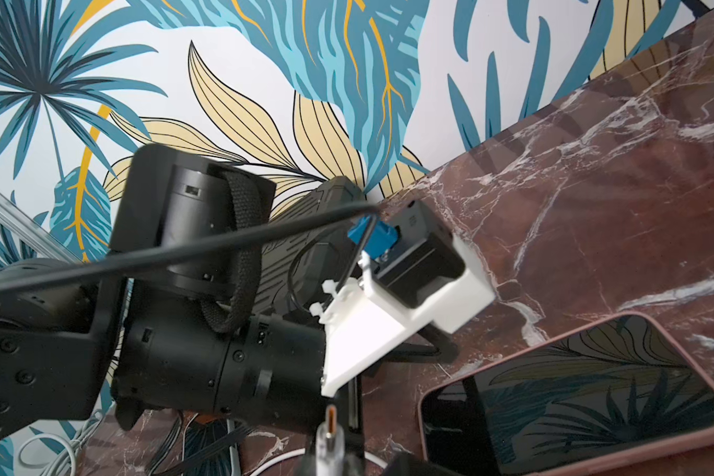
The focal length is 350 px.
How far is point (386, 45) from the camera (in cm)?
46.9
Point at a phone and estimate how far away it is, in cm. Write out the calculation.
Pixel: (601, 400)
Opposite edges: (556, 338), (589, 474)
Span in the image = sqrt((589 - 556)**2 + (474 - 338)**2) = 140 px
Real span ~ 7.7 cm
Distance from the camera = focal length * real span / span in the image = 350 * 7.7 / 140 = 19.2 cm
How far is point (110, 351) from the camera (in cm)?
16.1
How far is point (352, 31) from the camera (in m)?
0.468
